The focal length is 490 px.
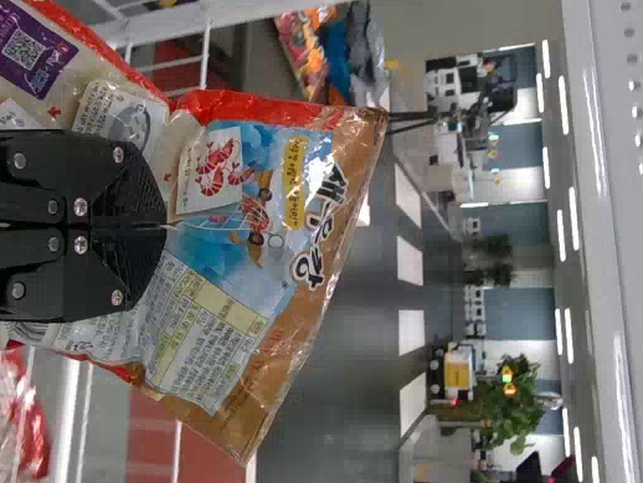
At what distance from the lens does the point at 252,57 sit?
1034 mm

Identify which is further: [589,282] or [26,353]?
[26,353]

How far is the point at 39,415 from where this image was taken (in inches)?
13.34

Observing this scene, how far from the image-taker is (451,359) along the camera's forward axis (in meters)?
6.988

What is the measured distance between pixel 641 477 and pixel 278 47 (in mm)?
1096

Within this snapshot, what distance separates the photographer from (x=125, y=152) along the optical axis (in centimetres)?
15.0

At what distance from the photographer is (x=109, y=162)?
0.466ft

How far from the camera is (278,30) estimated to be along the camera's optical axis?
1.131 metres

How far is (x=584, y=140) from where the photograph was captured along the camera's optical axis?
26.0 cm

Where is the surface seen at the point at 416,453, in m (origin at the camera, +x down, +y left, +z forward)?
(2.383, -1.066, 5.533)

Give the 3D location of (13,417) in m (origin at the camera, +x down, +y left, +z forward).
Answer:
(0.115, 0.200, 0.323)

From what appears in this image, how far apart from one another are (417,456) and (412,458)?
20.4cm

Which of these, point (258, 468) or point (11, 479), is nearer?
point (11, 479)

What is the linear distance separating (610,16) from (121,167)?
27.3 cm

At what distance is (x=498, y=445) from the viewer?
6.693 metres

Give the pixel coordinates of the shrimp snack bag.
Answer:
[224,301]

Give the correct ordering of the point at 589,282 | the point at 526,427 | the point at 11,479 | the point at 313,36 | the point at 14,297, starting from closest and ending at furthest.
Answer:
the point at 14,297 → the point at 589,282 → the point at 11,479 → the point at 313,36 → the point at 526,427
